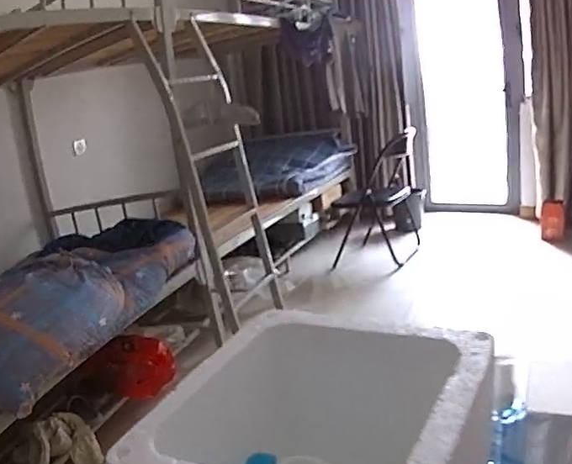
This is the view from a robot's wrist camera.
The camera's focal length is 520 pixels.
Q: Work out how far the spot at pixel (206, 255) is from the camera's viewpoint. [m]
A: Approximately 2.177m
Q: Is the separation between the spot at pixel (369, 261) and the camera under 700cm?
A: Yes
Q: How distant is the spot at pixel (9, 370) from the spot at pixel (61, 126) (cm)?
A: Approximately 183.7cm
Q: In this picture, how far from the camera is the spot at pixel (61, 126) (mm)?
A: Approximately 2654mm
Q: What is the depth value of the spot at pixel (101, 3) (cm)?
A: Approximately 275.0cm
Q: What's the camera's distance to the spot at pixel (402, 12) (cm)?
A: Approximately 353.7cm
